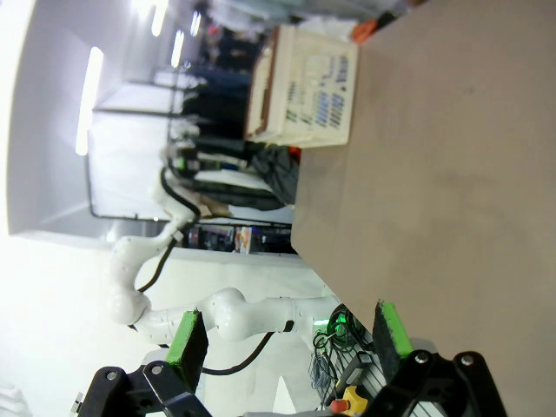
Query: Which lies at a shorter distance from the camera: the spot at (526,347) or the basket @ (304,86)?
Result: Pretty sure it's the spot at (526,347).
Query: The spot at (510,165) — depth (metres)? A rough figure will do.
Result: Depth: 0.29 metres.
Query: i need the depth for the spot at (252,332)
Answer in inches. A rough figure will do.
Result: Depth: 35 inches.
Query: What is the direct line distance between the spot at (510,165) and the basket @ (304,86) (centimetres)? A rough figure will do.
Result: Best guess: 49 centimetres.
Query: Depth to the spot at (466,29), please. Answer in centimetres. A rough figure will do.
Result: I'd say 34 centimetres.
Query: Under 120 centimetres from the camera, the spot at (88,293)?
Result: no
